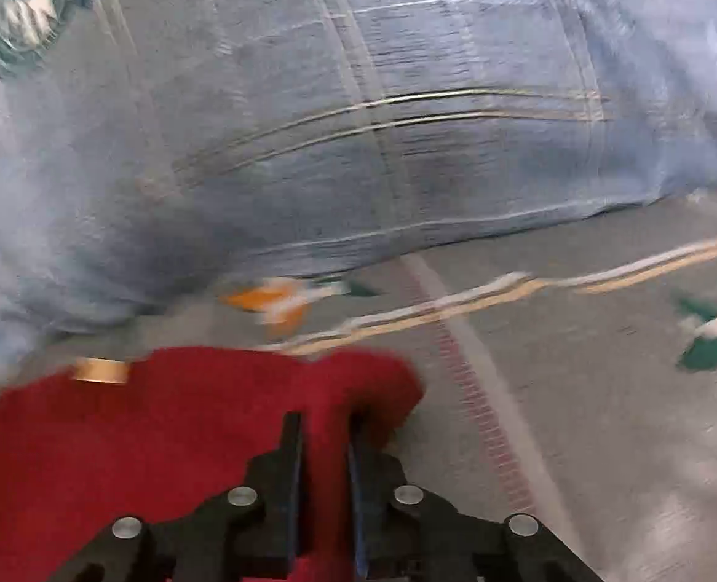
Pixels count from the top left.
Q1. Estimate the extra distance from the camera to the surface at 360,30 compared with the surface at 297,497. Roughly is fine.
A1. 0.13 metres

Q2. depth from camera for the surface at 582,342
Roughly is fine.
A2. 0.18 metres

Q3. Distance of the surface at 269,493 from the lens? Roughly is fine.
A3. 0.08 metres

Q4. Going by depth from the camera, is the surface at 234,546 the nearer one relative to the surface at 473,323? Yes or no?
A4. yes

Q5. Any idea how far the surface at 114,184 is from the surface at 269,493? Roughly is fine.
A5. 0.29 metres

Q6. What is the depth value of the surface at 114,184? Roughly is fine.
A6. 0.26 metres

